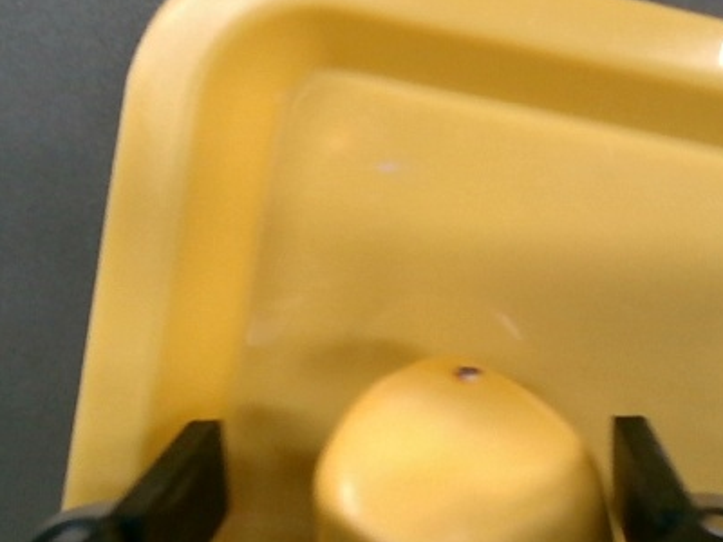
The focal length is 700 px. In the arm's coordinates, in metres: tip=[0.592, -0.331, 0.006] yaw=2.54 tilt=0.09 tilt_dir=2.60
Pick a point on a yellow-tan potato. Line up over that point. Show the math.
Yellow-tan potato: at (460, 486)
Spot straight below the gripper: (420, 467)
Offset right in the picture ≈ 0.006 m
Offset up in the picture ≈ 0.012 m, ignoring height (the point only appears below the landing spot because of the viewpoint)
Picture right, in the arm's axes = (cos(yaw), sin(yaw)) = (cos(2.54), sin(2.54)) = (-0.824, 0.566)
Picture up, in the arm's axes = (-sin(yaw), cos(yaw)) = (-0.566, -0.824)
Move = offset right · picture right + offset up · picture up = 0.006 · (-0.824, 0.566) + 0.012 · (-0.566, -0.824) = (-0.012, -0.006) m
Goal = tip + move = (0.592, -0.331) + (-0.012, -0.006) = (0.580, -0.337) m
Length of the move = √((-0.012)² + (-0.006)²) = 0.013 m
Already lined up (within 0.02 m)? 0.013 < 0.02, so yes
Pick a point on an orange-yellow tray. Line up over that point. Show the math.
Orange-yellow tray: at (208, 215)
Spot straight below the gripper: (420, 467)
Offset right in the picture ≈ -0.045 m
Offset up in the picture ≈ 0.062 m
Picture right, in the arm's axes = (cos(yaw), sin(yaw)) = (cos(2.54), sin(2.54)) = (-0.824, 0.566)
Picture up, in the arm's axes = (-sin(yaw), cos(yaw)) = (-0.566, -0.824)
Move = offset right · picture right + offset up · picture up = -0.045 · (-0.824, 0.566) + 0.062 · (-0.566, -0.824) = (0.002, -0.077) m
Goal = tip + move = (0.592, -0.331) + (0.002, -0.077) = (0.594, -0.408) m
Length of the move = √(0.002² + (-0.077)²) = 0.077 m
Already lined up (within 0.02 m)? 0.077 ≥ 0.02, so no
